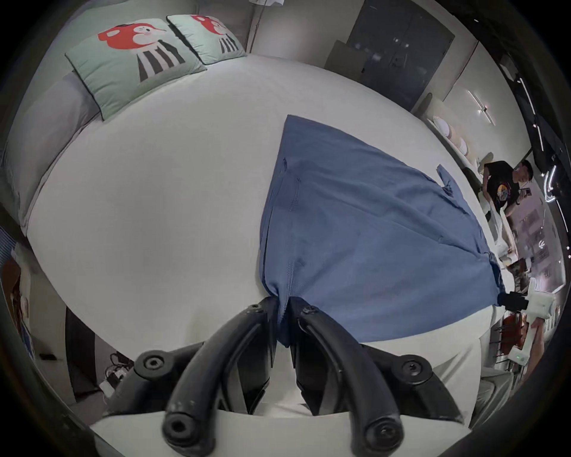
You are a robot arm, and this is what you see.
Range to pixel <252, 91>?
30.7cm.
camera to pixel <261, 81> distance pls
35.6cm.
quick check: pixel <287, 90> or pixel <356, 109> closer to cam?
Pixel <287, 90>.
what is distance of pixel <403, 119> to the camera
59.2cm.
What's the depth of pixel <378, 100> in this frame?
65.1cm.
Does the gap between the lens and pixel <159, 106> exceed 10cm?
Yes.
